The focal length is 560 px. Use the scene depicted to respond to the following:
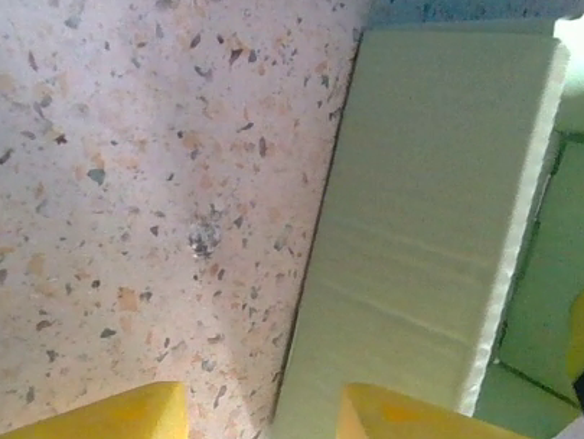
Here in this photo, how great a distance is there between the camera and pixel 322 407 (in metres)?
0.126

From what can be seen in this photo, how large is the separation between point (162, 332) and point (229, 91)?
4.5 cm

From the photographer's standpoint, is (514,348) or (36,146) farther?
(514,348)

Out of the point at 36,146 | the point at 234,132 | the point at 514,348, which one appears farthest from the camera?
the point at 514,348

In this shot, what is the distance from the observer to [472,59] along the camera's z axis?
10.7 centimetres

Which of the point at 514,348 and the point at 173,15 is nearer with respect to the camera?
the point at 173,15

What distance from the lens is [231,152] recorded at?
101 millimetres

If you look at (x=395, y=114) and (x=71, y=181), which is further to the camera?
(x=395, y=114)

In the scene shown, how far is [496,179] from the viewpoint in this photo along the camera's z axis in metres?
0.103

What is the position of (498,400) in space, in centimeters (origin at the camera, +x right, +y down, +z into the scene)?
(7.7, 6.8, 21.8)

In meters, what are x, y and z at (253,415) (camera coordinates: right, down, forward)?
(-0.009, 0.044, 0.128)

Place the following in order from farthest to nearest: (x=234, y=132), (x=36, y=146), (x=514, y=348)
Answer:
(x=514, y=348) > (x=234, y=132) > (x=36, y=146)

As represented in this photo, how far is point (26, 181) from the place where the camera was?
0.074m

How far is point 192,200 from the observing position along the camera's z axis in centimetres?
9.7

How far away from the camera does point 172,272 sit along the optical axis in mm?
98

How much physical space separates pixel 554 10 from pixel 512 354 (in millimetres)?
131

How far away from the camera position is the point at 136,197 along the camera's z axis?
0.290 ft

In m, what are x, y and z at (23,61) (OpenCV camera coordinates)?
(-0.035, -0.020, 0.070)

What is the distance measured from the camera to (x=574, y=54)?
118 millimetres

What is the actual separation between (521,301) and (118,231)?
18.9 cm

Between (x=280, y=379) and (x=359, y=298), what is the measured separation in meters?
0.030

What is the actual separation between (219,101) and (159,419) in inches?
2.05

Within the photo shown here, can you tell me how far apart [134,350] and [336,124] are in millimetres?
63
